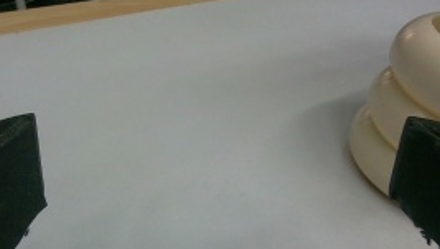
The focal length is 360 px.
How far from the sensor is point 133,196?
0.209 meters

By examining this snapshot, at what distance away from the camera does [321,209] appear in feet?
0.737

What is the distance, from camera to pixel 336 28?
0.434m

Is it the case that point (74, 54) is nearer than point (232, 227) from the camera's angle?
No

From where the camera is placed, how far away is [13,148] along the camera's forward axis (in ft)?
0.225

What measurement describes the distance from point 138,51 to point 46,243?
20.5cm

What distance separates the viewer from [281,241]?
20.3cm

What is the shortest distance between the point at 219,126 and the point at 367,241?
0.391 ft

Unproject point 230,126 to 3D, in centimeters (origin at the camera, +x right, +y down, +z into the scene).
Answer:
(0.7, 0.2, 26.9)

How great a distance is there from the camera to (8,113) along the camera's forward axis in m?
0.243

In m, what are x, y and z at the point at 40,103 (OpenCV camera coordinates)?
(-0.136, -0.016, 0.257)

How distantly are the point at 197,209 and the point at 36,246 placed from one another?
8.9 cm

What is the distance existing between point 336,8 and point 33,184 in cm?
48.1

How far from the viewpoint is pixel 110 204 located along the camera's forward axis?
7.93 inches

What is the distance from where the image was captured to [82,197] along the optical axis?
0.202 m

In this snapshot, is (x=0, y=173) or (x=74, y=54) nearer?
(x=0, y=173)

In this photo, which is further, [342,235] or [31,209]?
[342,235]

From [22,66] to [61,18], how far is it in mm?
138

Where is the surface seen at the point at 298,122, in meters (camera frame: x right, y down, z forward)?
(0.060, -0.002, 0.286)

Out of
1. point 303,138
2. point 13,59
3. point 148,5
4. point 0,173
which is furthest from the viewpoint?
point 148,5

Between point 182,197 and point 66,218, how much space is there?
0.067 meters

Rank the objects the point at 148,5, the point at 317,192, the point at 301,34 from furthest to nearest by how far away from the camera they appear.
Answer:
the point at 148,5 > the point at 301,34 > the point at 317,192

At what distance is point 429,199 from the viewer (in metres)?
0.080
